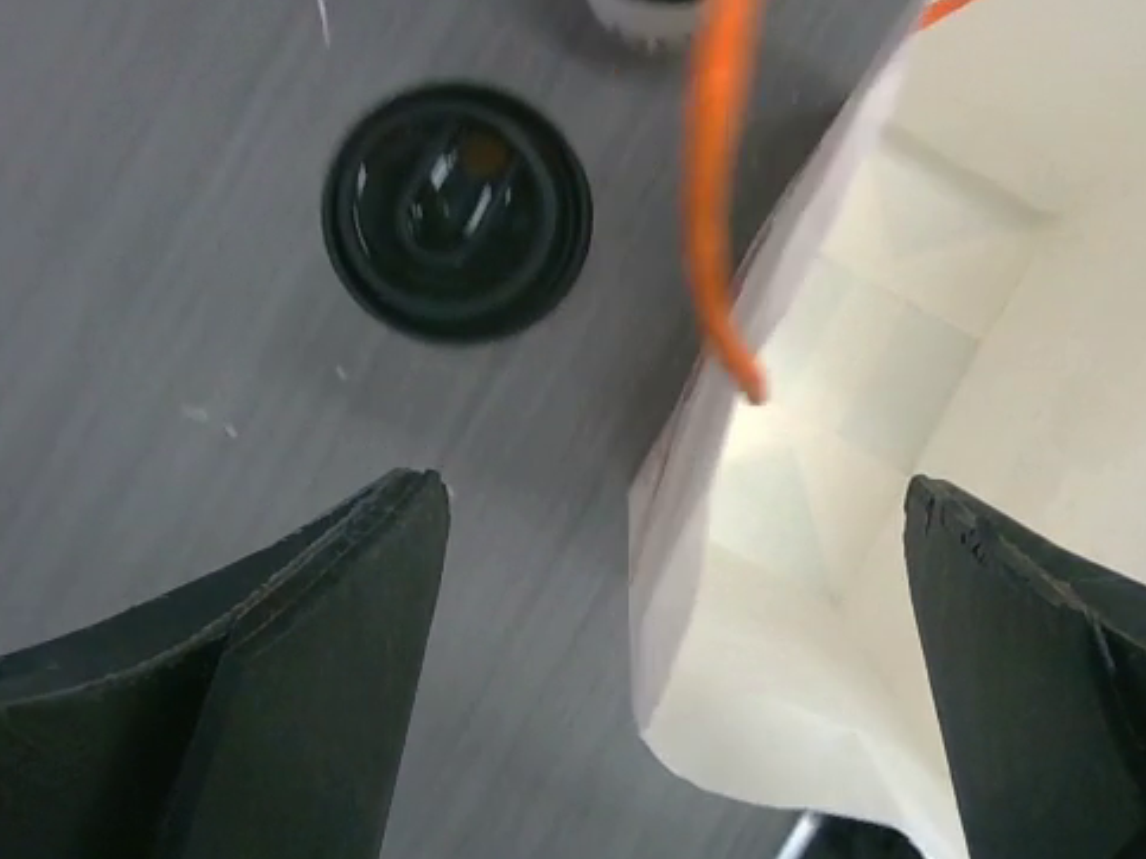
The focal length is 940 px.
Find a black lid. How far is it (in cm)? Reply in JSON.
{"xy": [456, 200], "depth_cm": 30.2}
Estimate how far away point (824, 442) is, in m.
0.433
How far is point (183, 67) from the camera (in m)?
0.410
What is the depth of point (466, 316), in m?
0.305
